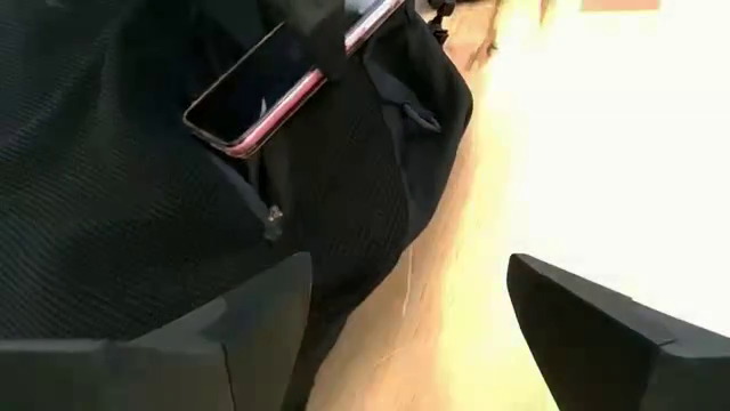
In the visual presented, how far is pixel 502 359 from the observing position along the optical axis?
0.181m

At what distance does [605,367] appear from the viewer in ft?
0.219

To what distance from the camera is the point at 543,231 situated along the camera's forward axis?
0.204 meters

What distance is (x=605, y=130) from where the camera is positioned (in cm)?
22.3

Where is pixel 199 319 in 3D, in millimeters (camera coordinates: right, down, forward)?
(-30, 20, 66)

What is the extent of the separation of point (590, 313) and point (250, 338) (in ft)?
0.213

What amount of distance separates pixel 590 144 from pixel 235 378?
232 mm

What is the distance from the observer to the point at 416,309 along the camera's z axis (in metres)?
0.204

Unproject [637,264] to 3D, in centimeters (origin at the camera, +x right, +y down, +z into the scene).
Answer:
(13.4, 2.7, 18.3)

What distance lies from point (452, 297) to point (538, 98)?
148mm

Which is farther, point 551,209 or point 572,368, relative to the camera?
point 551,209

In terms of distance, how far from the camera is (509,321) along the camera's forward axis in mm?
188

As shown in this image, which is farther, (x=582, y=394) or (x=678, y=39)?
(x=678, y=39)

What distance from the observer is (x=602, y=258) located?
0.188 metres

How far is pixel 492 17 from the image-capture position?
29.6 centimetres
